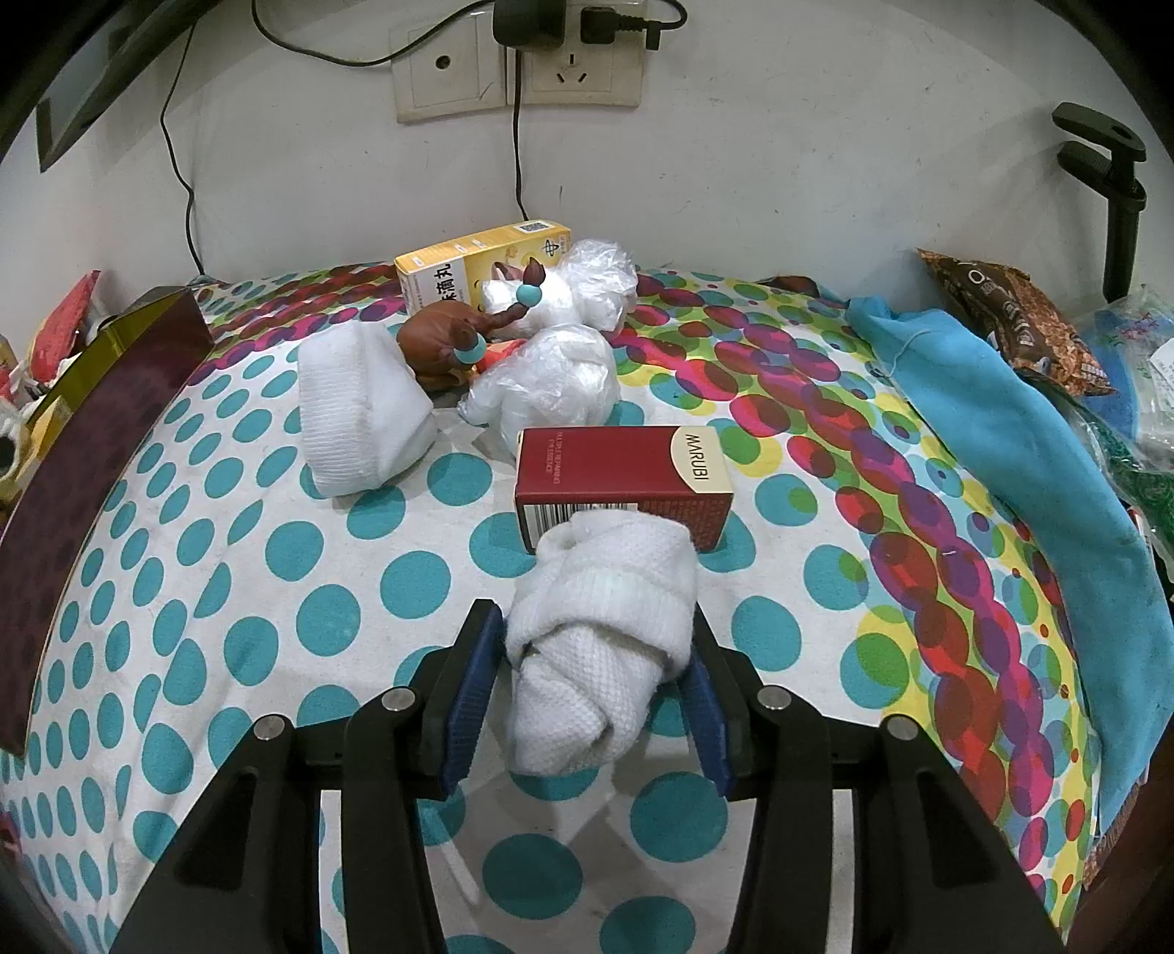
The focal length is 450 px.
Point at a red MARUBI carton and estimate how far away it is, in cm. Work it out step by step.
Location: (624, 478)
Endpoints: (515, 488), (732, 488)
Size in pixels = 732 - 515 = 217 px
Real size: about 5.9 cm
Distance from the camera = focal length * real size / size in pixels = 450 * 5.9 / 217 = 12.2 cm
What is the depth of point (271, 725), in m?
0.061
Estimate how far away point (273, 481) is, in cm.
15.8
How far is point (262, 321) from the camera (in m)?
0.258
